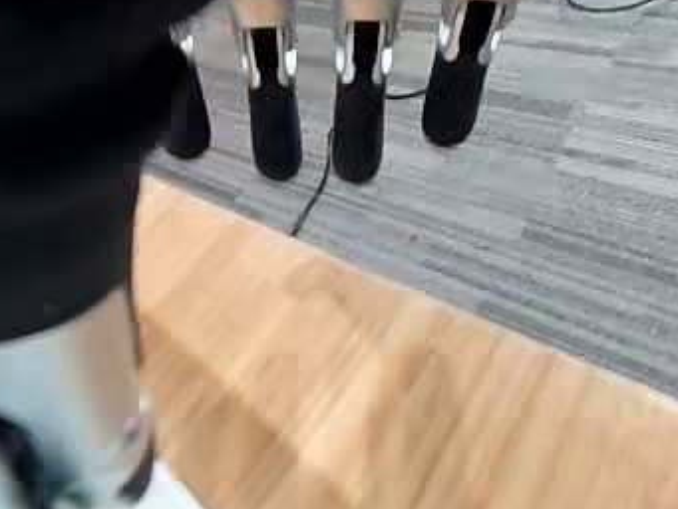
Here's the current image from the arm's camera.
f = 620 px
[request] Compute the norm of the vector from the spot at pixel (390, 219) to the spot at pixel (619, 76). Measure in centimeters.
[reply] Around 39.3 cm, point to point.
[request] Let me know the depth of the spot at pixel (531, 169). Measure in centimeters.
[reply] About 83.4 cm.
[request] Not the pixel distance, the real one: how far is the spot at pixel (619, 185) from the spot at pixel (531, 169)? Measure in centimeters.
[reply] Estimated: 11.2 cm.
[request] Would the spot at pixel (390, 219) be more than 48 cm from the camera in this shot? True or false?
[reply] True.
